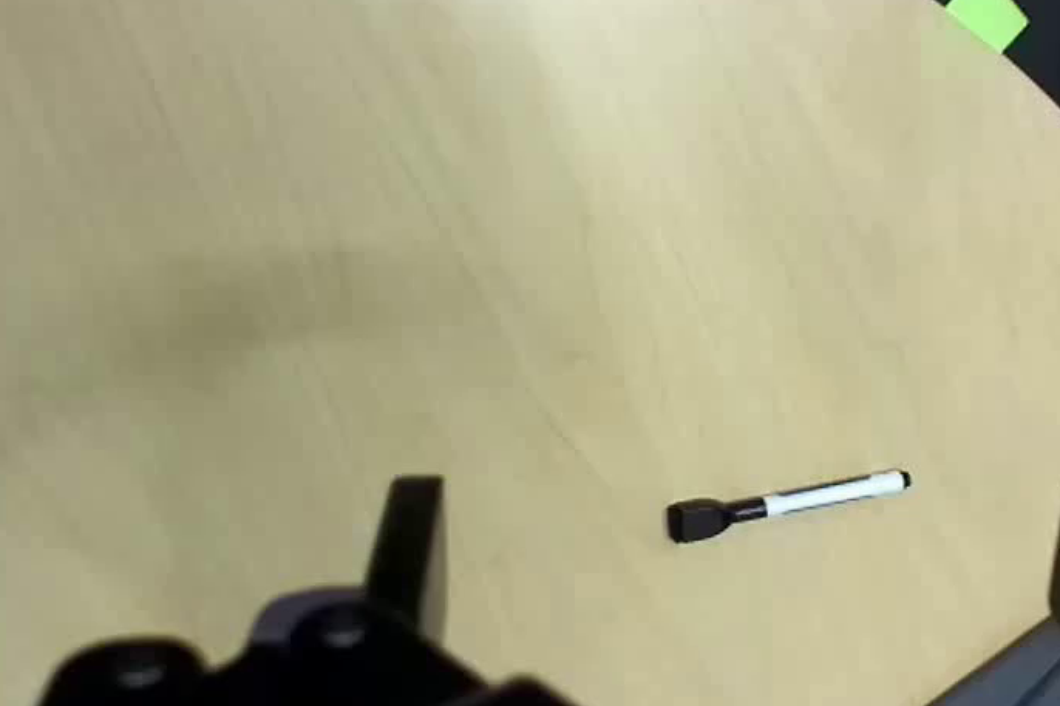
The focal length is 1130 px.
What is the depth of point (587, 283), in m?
0.498
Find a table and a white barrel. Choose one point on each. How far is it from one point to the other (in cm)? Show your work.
Table: pixel (309, 141), depth: about 45.0 cm
White barrel: pixel (835, 493), depth: about 56.2 cm
Difference across the image: about 28.2 cm
Depth difference = 56.2 - 45.0 = 11.2 cm
Total distance = sqrt(difference across the image^2 + depth difference^2) = sqrt(28.2^2 + 11.2^2) = 30.3 cm
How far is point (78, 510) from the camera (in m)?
0.486
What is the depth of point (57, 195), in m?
0.438
